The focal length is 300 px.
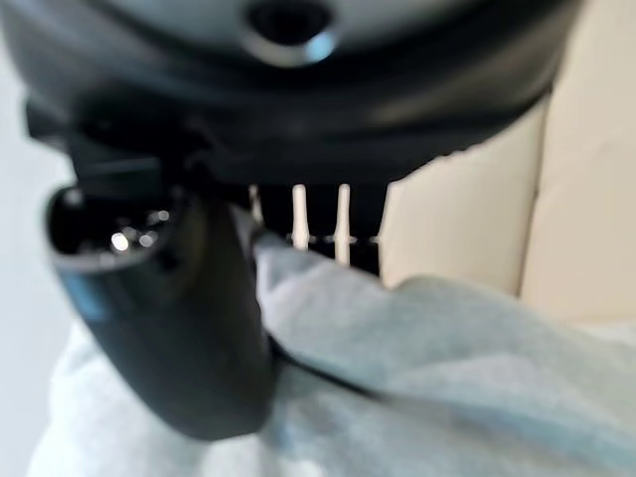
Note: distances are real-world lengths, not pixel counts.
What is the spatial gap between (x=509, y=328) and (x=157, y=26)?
0.124 m

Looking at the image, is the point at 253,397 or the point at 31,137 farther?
the point at 253,397

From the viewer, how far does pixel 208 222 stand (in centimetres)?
6.6

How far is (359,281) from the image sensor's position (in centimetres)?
10.5

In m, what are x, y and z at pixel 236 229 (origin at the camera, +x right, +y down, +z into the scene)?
(-0.021, -0.005, 0.076)

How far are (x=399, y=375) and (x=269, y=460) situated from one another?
0.167ft

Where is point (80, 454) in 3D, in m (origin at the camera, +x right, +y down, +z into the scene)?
(-0.079, 0.069, 0.099)

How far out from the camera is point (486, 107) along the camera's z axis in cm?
5.5

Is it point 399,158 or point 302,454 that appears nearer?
point 399,158

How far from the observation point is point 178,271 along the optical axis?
0.200 ft

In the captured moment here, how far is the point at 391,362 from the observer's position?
3.85 inches

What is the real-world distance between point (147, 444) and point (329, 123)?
113 millimetres

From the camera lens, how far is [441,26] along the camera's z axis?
4.2cm

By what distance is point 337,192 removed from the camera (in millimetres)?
105

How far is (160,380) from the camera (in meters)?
0.071

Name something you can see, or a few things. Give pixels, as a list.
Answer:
- cushion (447, 367)

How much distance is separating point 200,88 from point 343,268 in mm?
74
